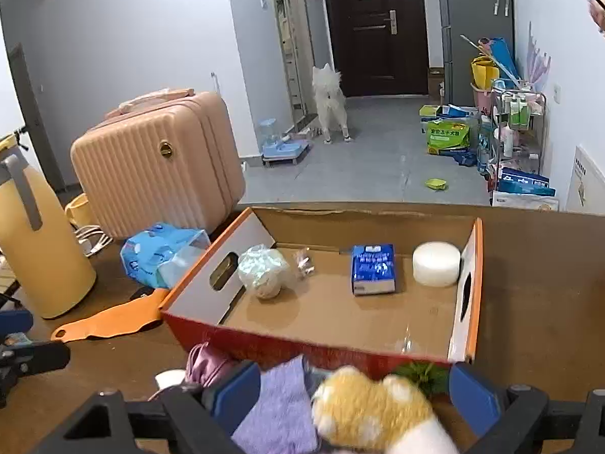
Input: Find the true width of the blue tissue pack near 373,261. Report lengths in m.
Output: 0.052 m.
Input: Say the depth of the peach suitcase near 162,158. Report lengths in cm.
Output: 51.1 cm.
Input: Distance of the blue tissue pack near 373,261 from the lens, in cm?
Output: 47.3 cm.
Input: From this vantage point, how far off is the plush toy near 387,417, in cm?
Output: 26.4 cm.
